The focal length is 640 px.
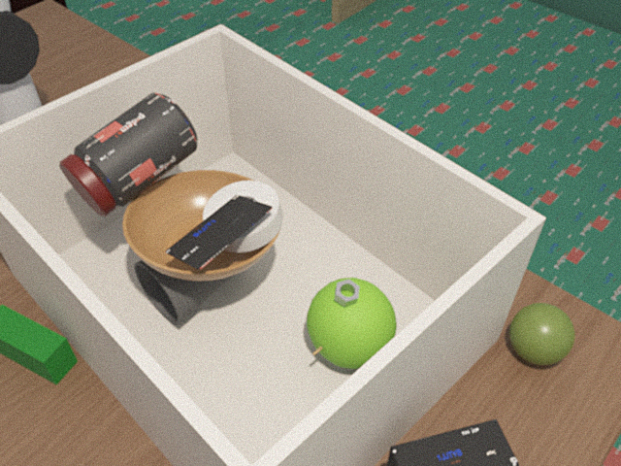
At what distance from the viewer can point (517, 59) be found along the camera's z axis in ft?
8.135

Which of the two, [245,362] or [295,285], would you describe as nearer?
[245,362]

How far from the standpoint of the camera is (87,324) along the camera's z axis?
18.67 inches

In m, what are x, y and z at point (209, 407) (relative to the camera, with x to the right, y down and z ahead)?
(-0.090, 0.155, 0.569)

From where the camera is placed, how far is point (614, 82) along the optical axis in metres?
2.380

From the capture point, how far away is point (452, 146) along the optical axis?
2.130 metres

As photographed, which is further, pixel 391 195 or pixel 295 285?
pixel 295 285

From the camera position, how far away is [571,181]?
79.39 inches

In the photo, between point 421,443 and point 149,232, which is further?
point 149,232

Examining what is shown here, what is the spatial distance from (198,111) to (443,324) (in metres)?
0.401

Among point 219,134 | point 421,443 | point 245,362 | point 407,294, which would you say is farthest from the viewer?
point 219,134

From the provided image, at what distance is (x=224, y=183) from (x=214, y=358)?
0.171m

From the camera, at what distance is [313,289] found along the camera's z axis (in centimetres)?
65.8

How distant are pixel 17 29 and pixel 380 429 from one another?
0.546 meters

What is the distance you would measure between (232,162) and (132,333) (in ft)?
0.856

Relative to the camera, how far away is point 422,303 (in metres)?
0.646

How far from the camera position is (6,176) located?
592mm

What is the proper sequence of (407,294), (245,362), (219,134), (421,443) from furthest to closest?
(219,134) > (407,294) > (245,362) > (421,443)

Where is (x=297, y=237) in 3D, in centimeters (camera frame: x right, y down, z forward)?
(-1.4, 0.5, 70.6)

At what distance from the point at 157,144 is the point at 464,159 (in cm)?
164.9

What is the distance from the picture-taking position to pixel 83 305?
44.1cm

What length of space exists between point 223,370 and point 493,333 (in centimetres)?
25.1

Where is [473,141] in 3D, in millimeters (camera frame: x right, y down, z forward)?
(544, -307, 2147)
